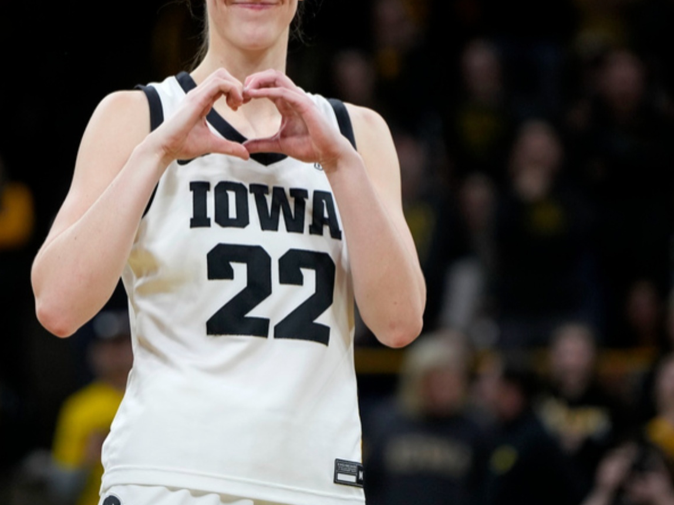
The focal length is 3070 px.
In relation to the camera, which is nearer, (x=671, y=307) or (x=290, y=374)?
(x=290, y=374)

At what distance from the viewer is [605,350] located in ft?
62.3

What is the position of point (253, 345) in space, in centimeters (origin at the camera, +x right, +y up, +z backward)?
(-16, -18, -600)

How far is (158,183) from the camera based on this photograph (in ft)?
20.2

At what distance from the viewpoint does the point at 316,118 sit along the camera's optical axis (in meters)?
5.97

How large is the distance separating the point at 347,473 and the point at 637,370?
1171 cm

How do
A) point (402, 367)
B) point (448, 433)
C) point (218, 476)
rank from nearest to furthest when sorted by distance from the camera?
point (218, 476) < point (448, 433) < point (402, 367)

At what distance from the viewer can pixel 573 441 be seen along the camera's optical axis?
16329mm

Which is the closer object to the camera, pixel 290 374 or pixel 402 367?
pixel 290 374

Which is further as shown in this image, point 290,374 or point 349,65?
point 349,65

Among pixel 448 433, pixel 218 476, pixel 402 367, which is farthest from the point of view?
pixel 402 367

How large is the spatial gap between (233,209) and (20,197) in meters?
14.3

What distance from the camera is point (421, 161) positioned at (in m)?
20.4

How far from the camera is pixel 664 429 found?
15.9 m

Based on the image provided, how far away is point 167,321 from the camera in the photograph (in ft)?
19.9

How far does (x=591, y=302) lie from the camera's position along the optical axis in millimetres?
19431

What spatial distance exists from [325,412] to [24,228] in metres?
14.4

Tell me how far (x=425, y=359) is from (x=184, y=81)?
10083 millimetres

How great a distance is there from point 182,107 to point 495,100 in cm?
1528

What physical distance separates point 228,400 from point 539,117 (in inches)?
614

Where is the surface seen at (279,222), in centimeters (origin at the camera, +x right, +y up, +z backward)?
(-12, 6, -622)

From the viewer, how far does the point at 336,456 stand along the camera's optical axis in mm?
6016

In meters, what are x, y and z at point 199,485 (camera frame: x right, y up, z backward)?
(-0.26, -0.44, -5.78)
